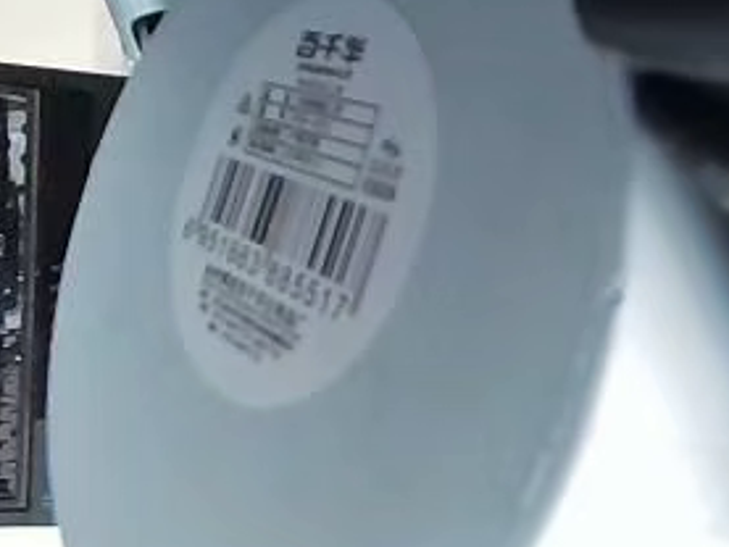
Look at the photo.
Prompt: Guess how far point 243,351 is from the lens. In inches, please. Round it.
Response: about 4 in

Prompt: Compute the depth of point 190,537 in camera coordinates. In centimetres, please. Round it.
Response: about 9 cm

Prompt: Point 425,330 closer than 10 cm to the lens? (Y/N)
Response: Y

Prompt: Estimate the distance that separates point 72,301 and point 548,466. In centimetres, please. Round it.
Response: about 7 cm

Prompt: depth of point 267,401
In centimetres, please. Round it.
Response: about 9 cm

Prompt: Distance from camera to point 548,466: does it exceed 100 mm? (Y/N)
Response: N

